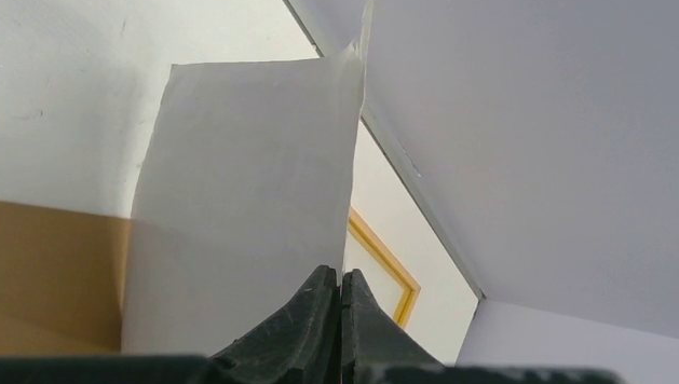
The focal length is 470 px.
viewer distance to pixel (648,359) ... 880 mm
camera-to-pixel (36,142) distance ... 417 mm
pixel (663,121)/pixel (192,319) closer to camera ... Pixel (192,319)
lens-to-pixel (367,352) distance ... 78 mm
